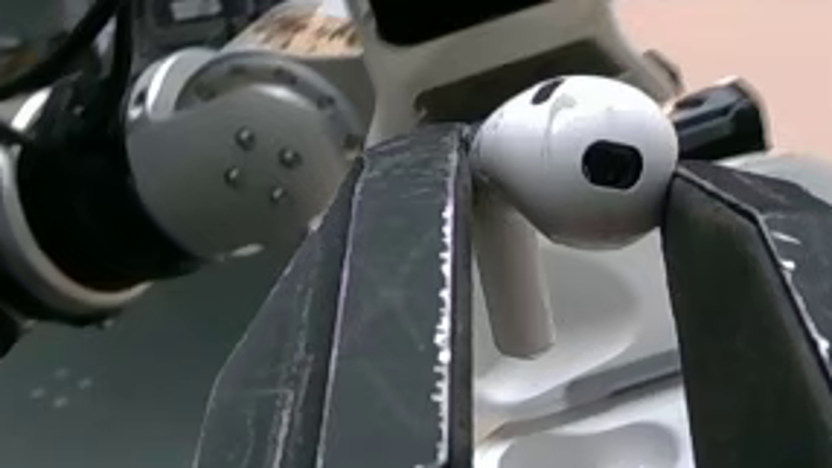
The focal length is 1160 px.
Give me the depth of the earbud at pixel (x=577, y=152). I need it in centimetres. 10 cm
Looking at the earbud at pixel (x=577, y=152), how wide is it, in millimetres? 17 mm
